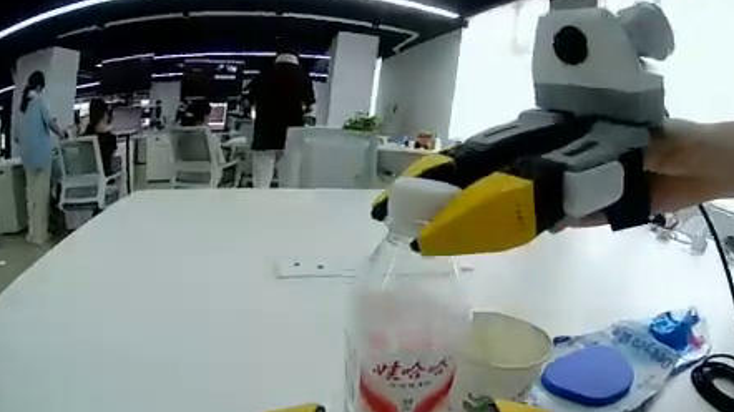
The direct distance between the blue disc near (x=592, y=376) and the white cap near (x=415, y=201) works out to 0.26m.
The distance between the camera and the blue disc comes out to 0.28m.
